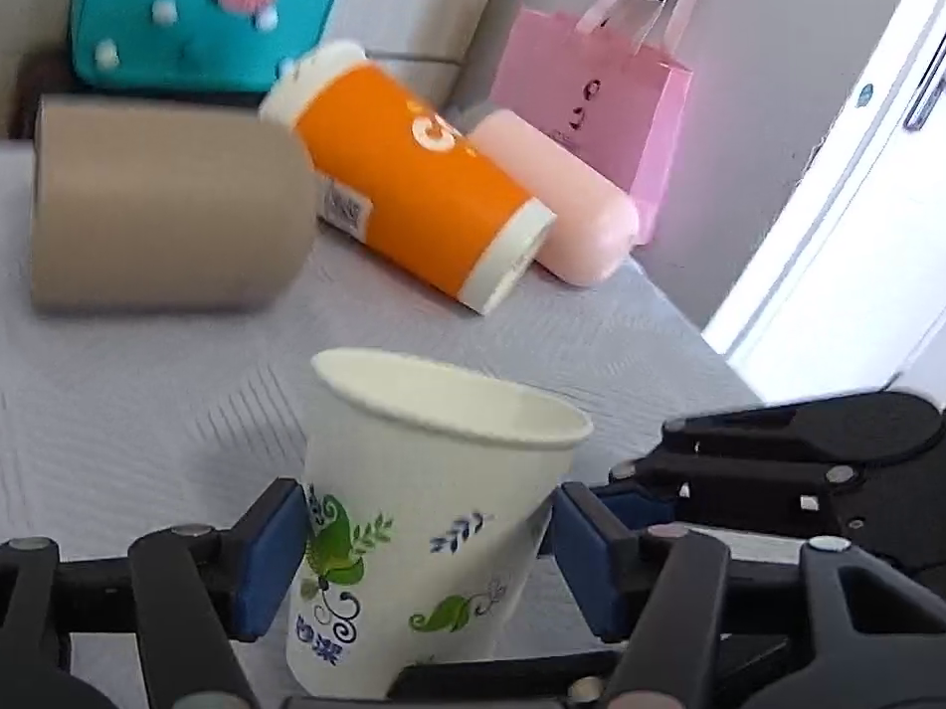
(1) Could you tell me the width of the orange tumbler?
Solution: Around 2.6 inches
(2) which one closer to camera, the pink bag or the white paper cup?
Solution: The white paper cup
(3) real length of the orange tumbler?
Solution: Around 5.5 inches
